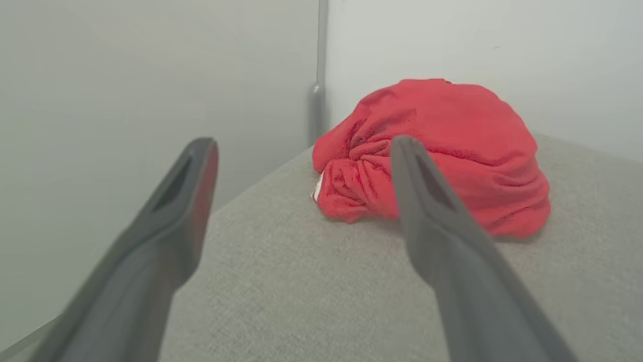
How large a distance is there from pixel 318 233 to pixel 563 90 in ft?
1.76

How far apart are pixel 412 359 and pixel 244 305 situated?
0.11 meters

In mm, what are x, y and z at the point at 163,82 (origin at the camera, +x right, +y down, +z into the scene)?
(-225, -139, 608)

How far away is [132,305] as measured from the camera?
0.07m

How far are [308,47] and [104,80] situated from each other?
451 millimetres

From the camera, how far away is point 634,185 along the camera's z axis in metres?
0.41

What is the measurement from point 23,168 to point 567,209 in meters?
0.55

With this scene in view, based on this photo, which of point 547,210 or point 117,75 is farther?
point 117,75

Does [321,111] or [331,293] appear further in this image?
[321,111]

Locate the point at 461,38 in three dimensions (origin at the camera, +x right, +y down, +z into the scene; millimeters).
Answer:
(243, -247, 731)

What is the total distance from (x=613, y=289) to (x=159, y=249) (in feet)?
1.05

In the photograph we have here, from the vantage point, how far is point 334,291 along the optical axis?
1.007ft

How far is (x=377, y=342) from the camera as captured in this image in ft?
0.91

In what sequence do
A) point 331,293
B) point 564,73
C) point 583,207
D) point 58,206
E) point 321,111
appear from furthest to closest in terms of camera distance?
point 321,111 > point 564,73 > point 58,206 > point 583,207 > point 331,293

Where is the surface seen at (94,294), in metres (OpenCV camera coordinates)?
(-0.035, 0.017, 0.069)

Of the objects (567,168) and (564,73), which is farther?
(564,73)

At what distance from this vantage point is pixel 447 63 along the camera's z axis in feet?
2.52

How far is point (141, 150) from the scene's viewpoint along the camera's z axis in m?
0.61

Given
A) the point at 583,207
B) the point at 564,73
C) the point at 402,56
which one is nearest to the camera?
the point at 583,207

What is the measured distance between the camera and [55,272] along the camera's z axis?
1.832 feet

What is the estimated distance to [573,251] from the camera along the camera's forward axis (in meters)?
0.33

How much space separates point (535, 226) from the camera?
1.115ft

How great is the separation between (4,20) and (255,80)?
41.5cm
